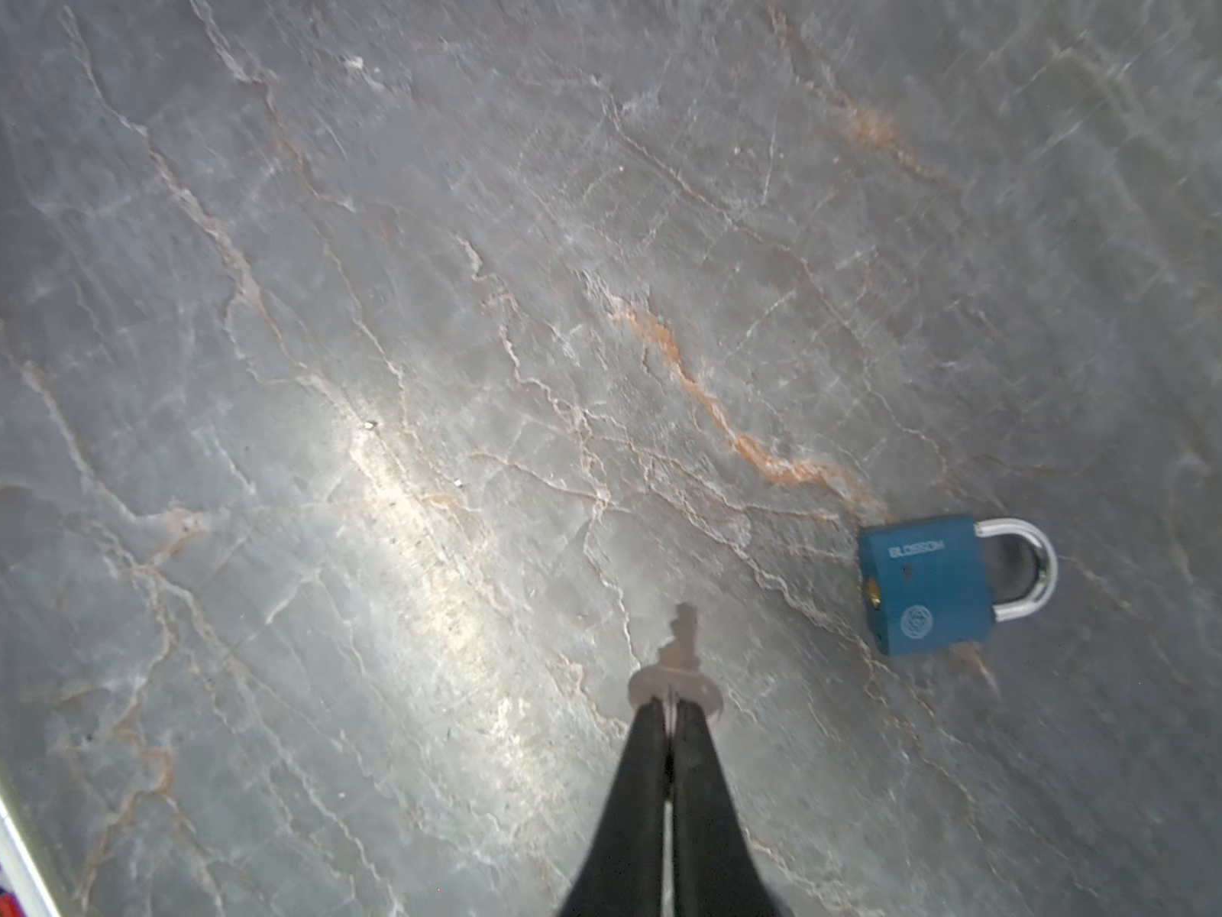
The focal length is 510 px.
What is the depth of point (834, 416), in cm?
17.6
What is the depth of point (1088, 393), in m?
0.180
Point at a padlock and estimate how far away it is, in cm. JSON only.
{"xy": [922, 568], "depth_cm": 16.3}
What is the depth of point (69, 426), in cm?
16.5
